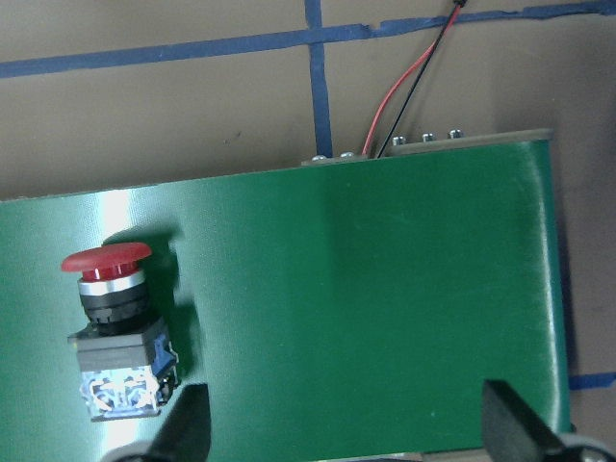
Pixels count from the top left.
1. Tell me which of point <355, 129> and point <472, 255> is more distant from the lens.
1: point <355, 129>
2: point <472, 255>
1: point <355, 129>
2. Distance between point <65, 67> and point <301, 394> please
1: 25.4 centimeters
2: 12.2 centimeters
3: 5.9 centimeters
1: 25.4 centimeters
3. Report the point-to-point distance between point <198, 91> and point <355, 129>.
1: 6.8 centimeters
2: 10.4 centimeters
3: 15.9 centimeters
2: 10.4 centimeters
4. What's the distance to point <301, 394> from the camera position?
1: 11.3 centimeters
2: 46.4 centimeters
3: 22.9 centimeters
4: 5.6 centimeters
3: 22.9 centimeters
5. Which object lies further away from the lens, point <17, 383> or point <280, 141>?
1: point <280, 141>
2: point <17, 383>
1: point <280, 141>
